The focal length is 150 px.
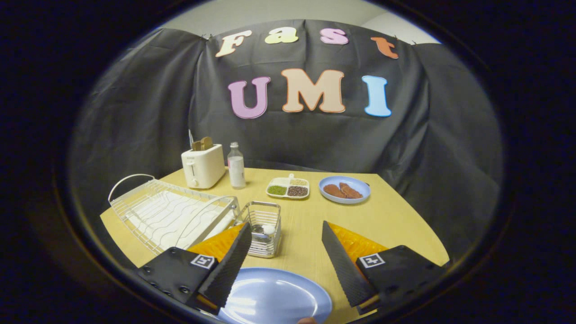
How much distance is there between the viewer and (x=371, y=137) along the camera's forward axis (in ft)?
2.372

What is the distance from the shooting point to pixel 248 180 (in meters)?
0.632

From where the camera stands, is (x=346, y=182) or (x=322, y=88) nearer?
(x=346, y=182)

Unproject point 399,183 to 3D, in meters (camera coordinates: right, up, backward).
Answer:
(0.703, -0.119, -0.751)

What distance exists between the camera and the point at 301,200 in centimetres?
48.8

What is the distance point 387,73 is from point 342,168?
794 mm

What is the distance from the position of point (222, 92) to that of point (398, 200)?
3.741 feet

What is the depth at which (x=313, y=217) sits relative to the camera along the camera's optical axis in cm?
40.5

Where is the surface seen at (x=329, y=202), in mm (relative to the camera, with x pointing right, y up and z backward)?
(132, -134, -474)

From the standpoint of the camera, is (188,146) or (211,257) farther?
(188,146)

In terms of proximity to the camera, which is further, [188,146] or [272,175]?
[188,146]

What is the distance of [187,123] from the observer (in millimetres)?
823

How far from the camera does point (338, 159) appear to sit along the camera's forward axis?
806 mm

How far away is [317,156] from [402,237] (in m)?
0.645

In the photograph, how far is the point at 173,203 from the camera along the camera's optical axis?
15.48 inches

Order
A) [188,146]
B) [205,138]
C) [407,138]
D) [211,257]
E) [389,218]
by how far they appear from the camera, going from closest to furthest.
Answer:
[211,257], [389,218], [205,138], [407,138], [188,146]

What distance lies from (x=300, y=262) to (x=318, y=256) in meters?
0.043

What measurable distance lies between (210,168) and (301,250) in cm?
48.5

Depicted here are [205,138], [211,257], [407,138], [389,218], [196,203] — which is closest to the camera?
[211,257]

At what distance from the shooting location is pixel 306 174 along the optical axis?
0.682 metres

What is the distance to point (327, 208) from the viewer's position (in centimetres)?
44.1

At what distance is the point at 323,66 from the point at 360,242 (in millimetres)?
923

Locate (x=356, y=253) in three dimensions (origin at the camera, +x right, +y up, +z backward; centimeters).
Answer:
(4.8, -7.0, -8.0)
